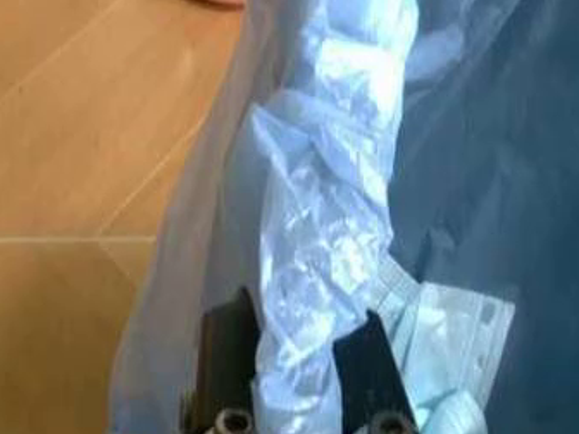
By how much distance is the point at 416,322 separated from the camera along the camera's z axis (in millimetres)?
254

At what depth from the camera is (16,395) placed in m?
0.382

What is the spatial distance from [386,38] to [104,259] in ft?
1.237

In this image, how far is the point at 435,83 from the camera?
208mm

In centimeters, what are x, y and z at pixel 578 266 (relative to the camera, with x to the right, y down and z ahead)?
(11.9, 1.6, 23.9)

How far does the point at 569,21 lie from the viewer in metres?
0.203

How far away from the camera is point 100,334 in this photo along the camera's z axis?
0.417 meters

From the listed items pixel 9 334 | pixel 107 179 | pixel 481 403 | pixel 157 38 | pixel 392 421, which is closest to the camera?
pixel 392 421

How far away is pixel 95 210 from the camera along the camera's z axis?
18.18 inches

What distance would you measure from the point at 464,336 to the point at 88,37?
1.416ft

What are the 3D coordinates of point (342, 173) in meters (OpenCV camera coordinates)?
(0.009, -0.006, 0.103)

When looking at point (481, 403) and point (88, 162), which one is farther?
point (88, 162)

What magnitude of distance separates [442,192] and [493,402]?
8.2cm

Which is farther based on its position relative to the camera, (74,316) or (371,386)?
(74,316)

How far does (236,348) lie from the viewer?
0.104 m

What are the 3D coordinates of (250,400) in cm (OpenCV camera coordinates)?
(-0.7, 2.5, 9.7)

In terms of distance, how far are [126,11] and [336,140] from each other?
1.688ft

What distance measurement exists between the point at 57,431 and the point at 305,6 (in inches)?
13.78

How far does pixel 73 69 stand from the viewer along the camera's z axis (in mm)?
518

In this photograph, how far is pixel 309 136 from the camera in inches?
4.12

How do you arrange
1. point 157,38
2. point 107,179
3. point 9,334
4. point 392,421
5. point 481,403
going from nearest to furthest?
point 392,421
point 481,403
point 9,334
point 107,179
point 157,38

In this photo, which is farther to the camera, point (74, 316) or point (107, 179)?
point (107, 179)

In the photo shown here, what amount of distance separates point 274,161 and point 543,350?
0.198 m
